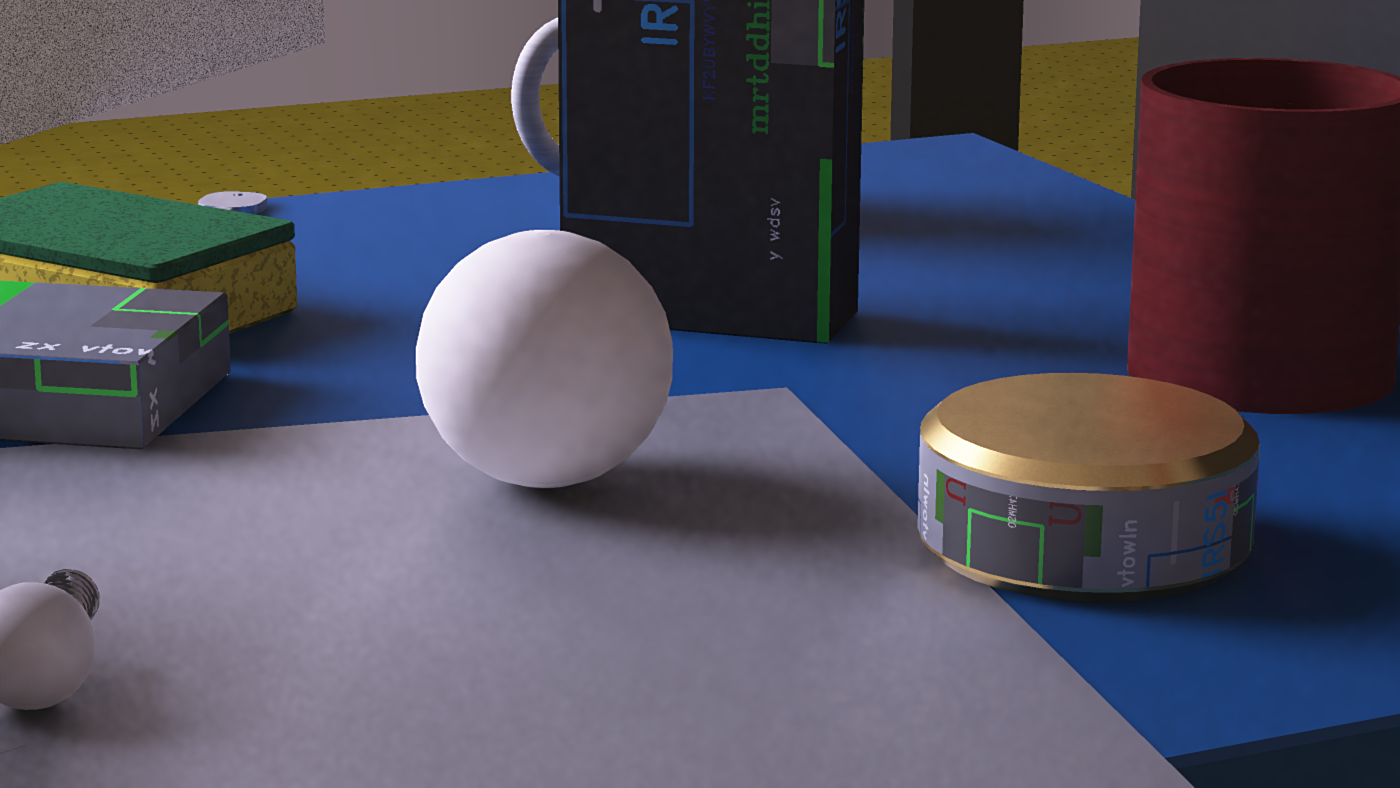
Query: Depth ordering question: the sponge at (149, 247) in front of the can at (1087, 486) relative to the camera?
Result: no
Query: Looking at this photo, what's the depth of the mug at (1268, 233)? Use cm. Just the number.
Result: 85.9
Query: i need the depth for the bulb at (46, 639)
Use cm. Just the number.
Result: 64.9
